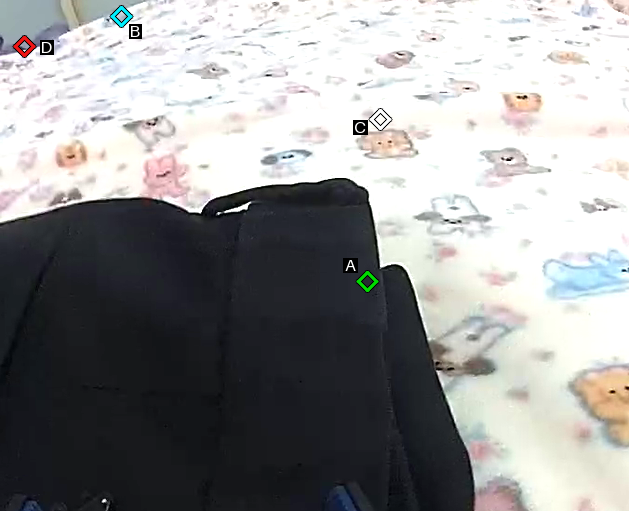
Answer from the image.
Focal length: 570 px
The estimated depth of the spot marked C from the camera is three hundred thirty-five millimetres.
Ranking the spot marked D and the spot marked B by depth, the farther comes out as the spot marked D.
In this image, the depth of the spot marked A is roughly one hundred fifty-seven millimetres.
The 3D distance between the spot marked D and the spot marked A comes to two thousand one hundred seventy-eight millimetres.
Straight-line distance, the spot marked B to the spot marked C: eight hundred eighty-two millimetres.
